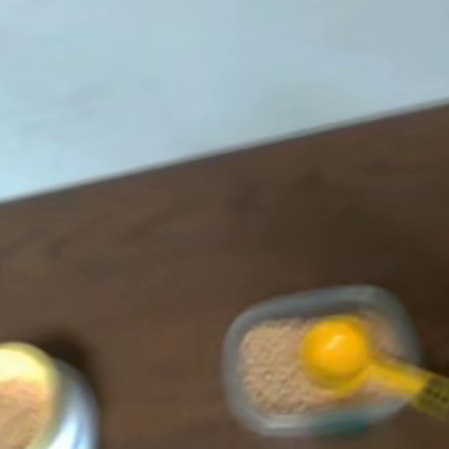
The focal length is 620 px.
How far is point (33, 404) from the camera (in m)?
0.604
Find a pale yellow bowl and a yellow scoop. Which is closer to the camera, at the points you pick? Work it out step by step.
Pale yellow bowl: pixel (16, 360), depth ≈ 60.5 cm
Yellow scoop: pixel (342, 362), depth ≈ 53.8 cm
Compare the depths: 53.8 < 60.5
Answer: yellow scoop
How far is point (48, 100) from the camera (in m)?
0.722
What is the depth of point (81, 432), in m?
0.589
